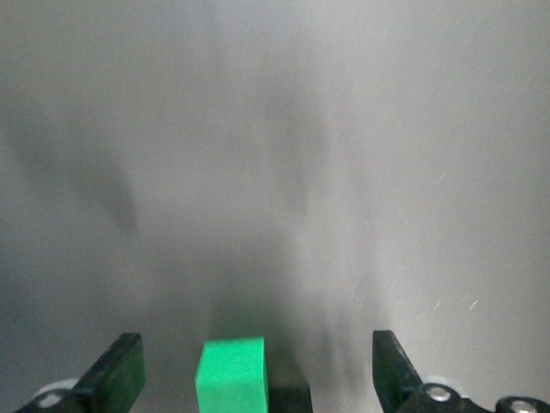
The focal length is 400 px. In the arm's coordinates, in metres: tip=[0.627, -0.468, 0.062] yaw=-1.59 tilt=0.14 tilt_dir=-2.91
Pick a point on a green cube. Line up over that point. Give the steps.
Green cube: at (232, 372)
Spot straight below the gripper: (261, 290)
Offset right in the image ~ -0.014 m
Offset up in the image ~ -0.026 m
Image right, in the arm's axes = (cos(yaw), sin(yaw)) = (cos(-1.59), sin(-1.59)) = (-0.019, -1.000)
Image up, in the arm's axes = (-sin(yaw), cos(yaw)) = (1.000, -0.019)
Move = offset right * image right + offset up * image up = -0.014 * (-0.019, -1.000) + (-0.026) * (1.000, -0.019) = (-0.026, 0.014) m
Goal = tip + move = (0.627, -0.468) + (-0.026, 0.014) = (0.601, -0.454) m
Length of the move = sqrt((-0.026)**2 + 0.014**2) = 0.030 m
Lined up before the move (within 0.02 m)? 0.030 >= 0.02, so no
